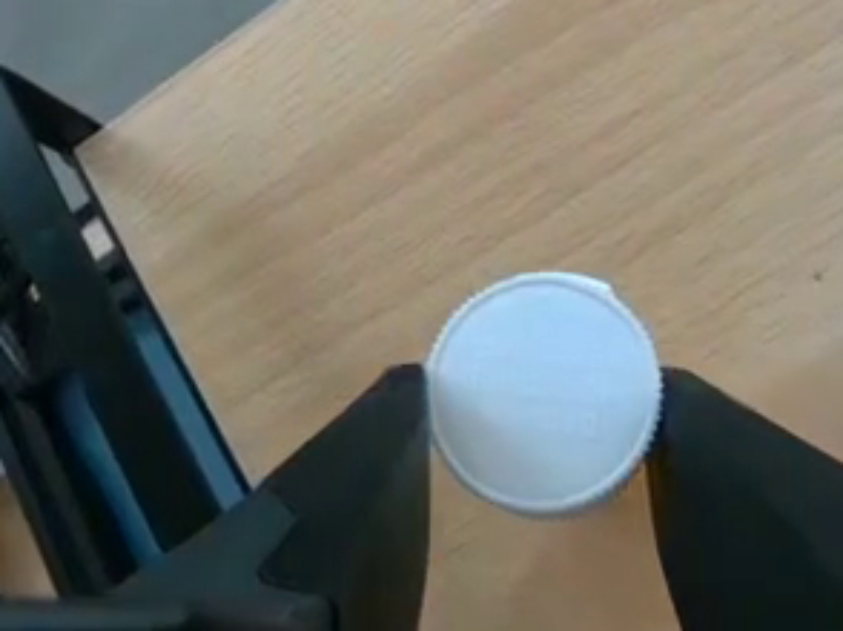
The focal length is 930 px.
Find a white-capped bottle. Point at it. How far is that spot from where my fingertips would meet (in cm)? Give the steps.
Where the fingertips would meet: at (541, 409), depth ≈ 11.0 cm
White-capped bottle: at (540, 391), depth ≈ 10.1 cm
Forward = object depth - fingertip depth = 10.1 - 11.0 = -0.9 cm
Right of the fingertips ≈ -0.1 cm
Down from the fingertips ≈ -0.3 cm
Total distance = √(forward² + right² + down²) = √((-0.9)² + (-0.1)² + (-0.3)²) = 1.0 cm
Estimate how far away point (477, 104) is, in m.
0.176
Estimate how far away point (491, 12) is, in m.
0.179
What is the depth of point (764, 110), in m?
0.164
